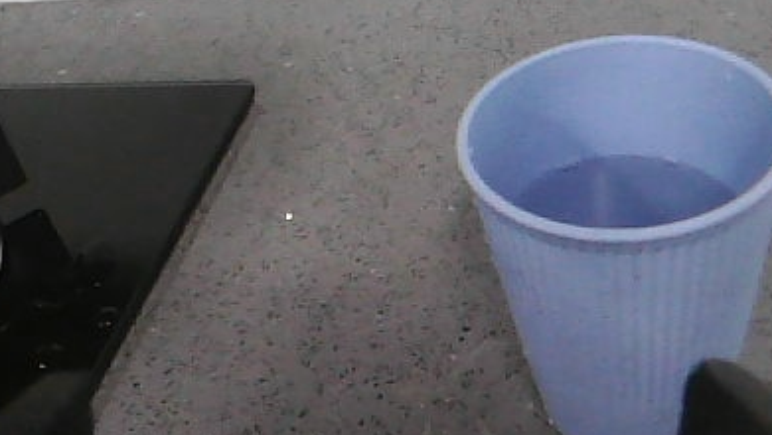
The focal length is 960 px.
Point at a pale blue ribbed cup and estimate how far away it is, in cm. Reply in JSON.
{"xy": [618, 307], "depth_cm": 23.1}
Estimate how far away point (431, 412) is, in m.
0.318
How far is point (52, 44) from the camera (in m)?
0.564
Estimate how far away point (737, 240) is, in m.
0.222
